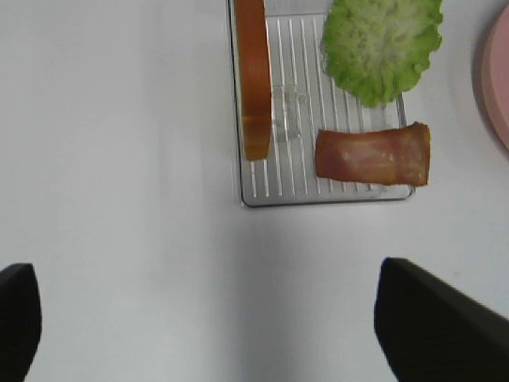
Q1. Of the gripper's left or right sides in the wrist camera view, which one lacks the brown bacon strip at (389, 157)?
A1. Left

Q2. If the robot turned its wrist camera as little as possible so that the lettuce just slipped out of view, would it turn left or right?
A2. Left

Q3. Which way, right or left, should the robot turn its wrist to bring the brown bacon strip to the middle of the picture?
A3. Right

Q4. From the camera's view, is it false that the lettuce is to the right of the gripper?
A4. No

Q5. Tearing strips off a print of this image starting at its top, which of the lettuce or the brown bacon strip is torn away first?
A5. The lettuce

